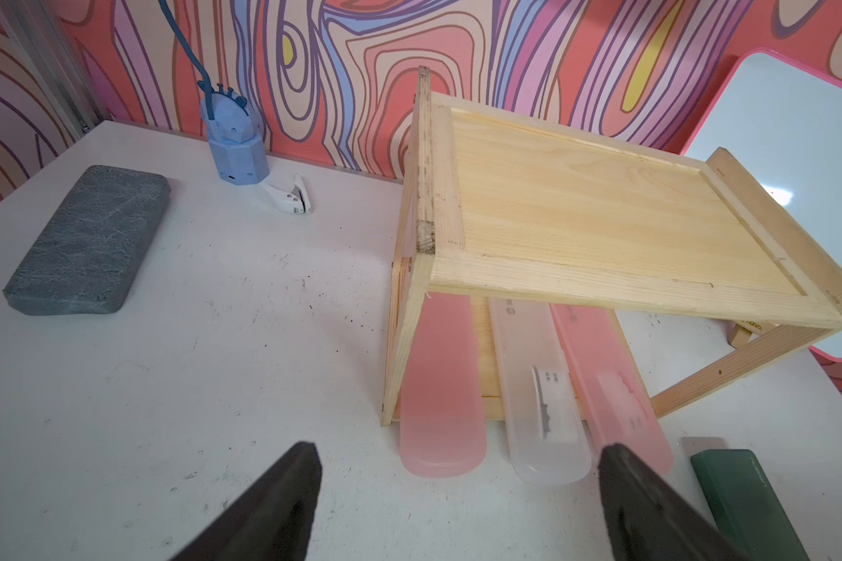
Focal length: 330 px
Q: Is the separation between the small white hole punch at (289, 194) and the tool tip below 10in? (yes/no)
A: No.
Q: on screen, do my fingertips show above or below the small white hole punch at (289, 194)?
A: Below.
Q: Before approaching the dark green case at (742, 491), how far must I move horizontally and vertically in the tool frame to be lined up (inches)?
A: Right by 11.5in, down by 10.0in.
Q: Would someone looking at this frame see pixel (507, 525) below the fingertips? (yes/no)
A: Yes.
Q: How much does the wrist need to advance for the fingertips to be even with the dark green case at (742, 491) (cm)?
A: About 14.8cm.
